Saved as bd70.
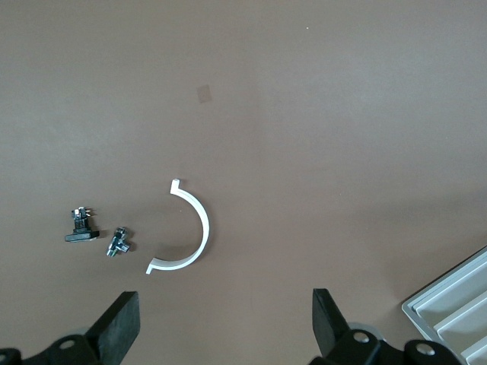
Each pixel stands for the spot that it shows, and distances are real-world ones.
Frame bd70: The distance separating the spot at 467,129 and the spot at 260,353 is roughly 23.5 inches.
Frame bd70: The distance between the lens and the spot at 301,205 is 22.2 inches.
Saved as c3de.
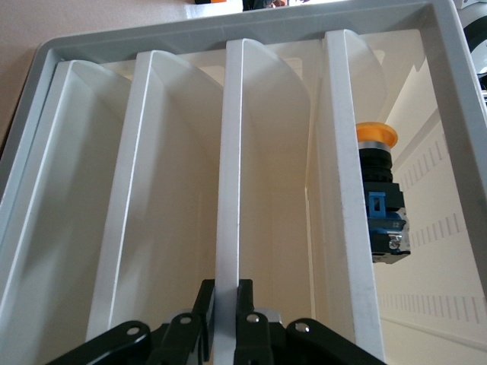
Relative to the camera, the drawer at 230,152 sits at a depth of 6.8 inches.
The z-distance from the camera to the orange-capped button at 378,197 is 6.2 inches.
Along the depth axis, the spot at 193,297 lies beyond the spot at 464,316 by 3.7 inches.
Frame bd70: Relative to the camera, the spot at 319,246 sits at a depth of 22.7 inches.
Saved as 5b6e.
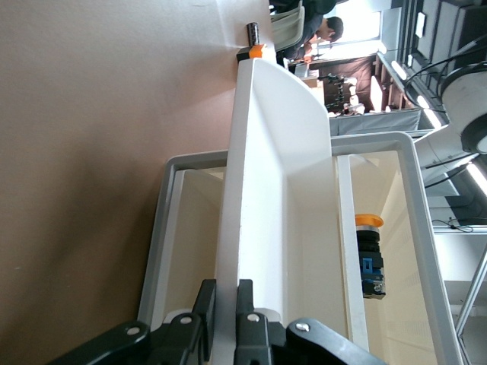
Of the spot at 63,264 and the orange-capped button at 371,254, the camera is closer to the spot at 63,264.
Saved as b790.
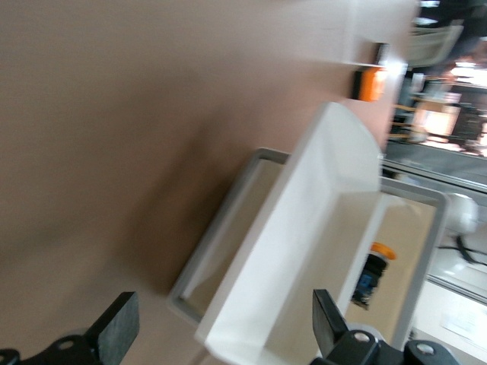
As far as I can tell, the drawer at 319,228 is 16.0 inches from the camera.
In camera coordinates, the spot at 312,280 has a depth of 15.6 inches.
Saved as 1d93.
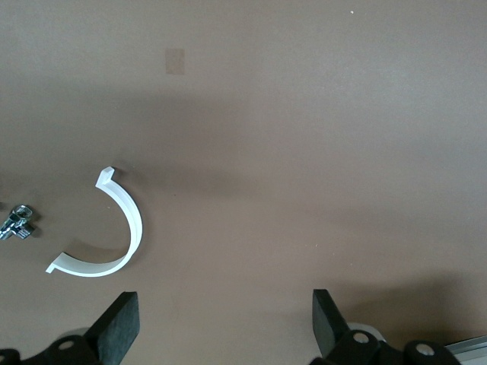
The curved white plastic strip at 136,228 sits 16.7 inches from the camera.
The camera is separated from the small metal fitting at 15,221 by 16.7 inches.
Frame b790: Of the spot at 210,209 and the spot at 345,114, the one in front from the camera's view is the spot at 345,114.
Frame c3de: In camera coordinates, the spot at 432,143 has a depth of 7.8 inches.
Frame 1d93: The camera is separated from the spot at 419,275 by 17.6 inches.
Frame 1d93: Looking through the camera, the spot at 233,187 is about 16.2 inches away.
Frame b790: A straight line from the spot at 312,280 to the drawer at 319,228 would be 2.8 inches long.
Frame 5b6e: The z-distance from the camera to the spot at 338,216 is 12.2 inches.
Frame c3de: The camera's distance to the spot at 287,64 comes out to 8.6 inches.
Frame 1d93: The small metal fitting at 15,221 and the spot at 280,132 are 15.8 inches apart.
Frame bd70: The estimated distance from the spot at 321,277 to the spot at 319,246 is 2.5 inches.
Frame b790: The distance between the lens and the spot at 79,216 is 11.1 inches.
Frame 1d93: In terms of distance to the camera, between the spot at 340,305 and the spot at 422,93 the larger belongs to the spot at 340,305.
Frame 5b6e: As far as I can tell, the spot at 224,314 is 5.7 inches from the camera.
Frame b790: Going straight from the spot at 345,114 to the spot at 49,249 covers 13.0 inches.
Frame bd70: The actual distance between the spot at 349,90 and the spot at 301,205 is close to 8.9 inches.
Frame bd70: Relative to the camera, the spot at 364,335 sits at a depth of 4.1 inches.
